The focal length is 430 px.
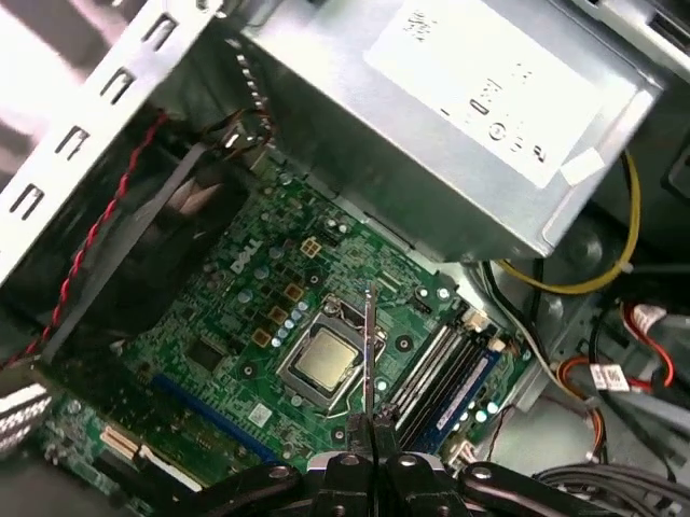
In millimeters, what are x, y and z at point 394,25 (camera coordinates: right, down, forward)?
(18, -84, 150)

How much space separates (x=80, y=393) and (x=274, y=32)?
0.192 metres

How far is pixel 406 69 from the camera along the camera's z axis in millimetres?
150

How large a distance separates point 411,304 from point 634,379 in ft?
0.440

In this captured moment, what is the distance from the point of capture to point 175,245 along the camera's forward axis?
0.610ft

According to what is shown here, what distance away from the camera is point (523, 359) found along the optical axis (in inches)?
11.60

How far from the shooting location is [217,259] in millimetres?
285

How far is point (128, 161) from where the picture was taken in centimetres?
14.3

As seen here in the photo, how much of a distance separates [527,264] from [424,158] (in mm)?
192

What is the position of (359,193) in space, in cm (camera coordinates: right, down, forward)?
(1.0, -4.3, 25.9)

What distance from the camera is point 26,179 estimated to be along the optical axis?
127mm

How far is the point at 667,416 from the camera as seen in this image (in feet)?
0.631

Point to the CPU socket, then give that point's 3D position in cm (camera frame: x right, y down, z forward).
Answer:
(323, 360), at (-1.3, 6.3, 28.1)

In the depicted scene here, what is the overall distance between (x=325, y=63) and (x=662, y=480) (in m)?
0.268

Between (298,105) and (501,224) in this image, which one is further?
(298,105)

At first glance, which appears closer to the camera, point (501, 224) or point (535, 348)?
point (501, 224)

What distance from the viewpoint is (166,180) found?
14.7 cm
